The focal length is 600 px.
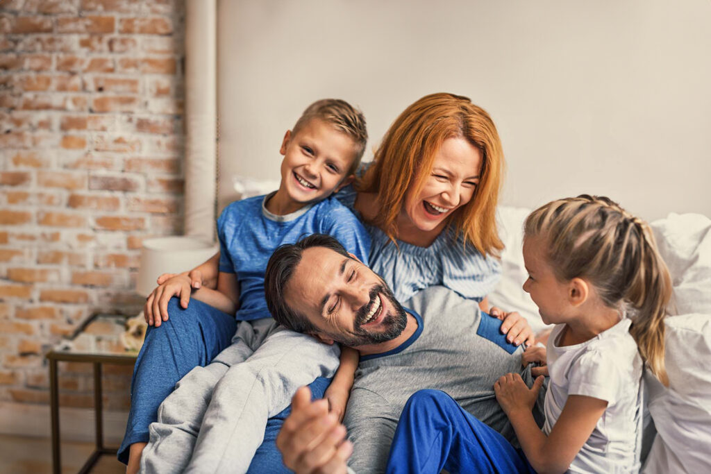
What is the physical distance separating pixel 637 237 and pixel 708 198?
104cm

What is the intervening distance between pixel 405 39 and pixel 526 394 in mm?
1167

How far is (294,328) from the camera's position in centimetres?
132

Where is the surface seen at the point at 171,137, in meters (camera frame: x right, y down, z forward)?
(-0.66, -0.36, 2.15)

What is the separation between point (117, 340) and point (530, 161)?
1512mm

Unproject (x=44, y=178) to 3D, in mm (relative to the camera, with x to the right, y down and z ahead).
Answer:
(-1162, -218, 2225)

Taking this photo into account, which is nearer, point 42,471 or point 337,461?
point 337,461

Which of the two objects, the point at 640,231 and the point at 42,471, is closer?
the point at 640,231

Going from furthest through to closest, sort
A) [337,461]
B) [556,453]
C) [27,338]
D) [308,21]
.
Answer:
[27,338] → [308,21] → [556,453] → [337,461]

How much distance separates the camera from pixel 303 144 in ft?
4.92

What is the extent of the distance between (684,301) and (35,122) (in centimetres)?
217

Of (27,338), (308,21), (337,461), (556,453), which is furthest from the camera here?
(27,338)

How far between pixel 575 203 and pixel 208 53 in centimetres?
140

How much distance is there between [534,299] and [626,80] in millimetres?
1039

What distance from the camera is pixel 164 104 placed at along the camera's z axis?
2.14m

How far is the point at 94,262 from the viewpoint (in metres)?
2.27

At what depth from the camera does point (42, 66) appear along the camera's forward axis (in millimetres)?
2156

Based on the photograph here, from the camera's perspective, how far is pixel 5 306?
2322 mm

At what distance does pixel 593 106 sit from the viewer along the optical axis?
184cm

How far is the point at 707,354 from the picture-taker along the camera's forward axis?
1.10m

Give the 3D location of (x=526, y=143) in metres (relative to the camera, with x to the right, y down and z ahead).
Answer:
(0.54, -0.29, 1.87)

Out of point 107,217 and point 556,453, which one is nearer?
point 556,453

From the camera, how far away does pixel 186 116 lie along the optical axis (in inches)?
81.3
